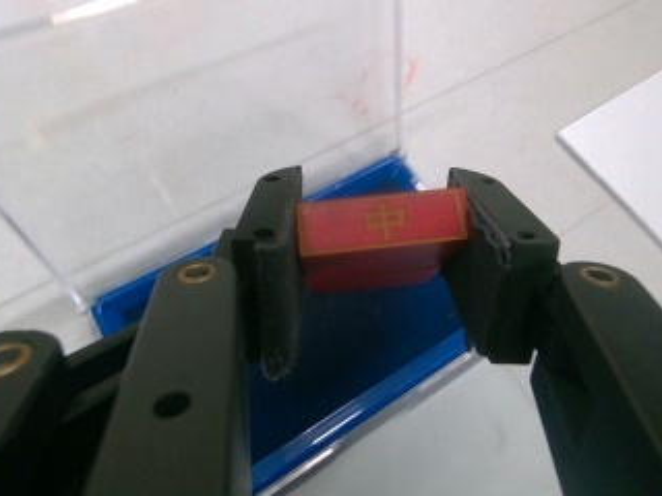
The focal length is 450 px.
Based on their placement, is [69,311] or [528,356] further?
[69,311]

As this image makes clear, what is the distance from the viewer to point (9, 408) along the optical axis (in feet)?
0.169

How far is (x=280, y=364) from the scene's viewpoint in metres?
0.088

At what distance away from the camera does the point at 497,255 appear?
8.1cm

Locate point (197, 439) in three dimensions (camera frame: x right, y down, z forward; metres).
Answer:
(-0.014, 0.021, 0.049)

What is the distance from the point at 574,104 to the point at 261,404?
0.216 metres

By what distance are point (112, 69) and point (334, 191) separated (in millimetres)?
128

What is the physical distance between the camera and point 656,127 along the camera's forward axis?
0.231 metres

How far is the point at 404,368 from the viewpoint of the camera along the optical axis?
15.6 cm

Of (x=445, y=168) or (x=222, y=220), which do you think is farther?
(x=445, y=168)

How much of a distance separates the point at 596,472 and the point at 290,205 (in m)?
0.068

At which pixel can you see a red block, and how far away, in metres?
[381,228], 0.093 metres

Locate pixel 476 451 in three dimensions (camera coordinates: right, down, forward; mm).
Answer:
(53, 74, 161)

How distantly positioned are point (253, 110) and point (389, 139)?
66 millimetres

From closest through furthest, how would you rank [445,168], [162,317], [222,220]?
[162,317] → [222,220] → [445,168]

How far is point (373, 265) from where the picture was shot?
0.328 ft

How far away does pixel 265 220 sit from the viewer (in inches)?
3.38

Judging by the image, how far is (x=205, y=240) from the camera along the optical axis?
185 millimetres
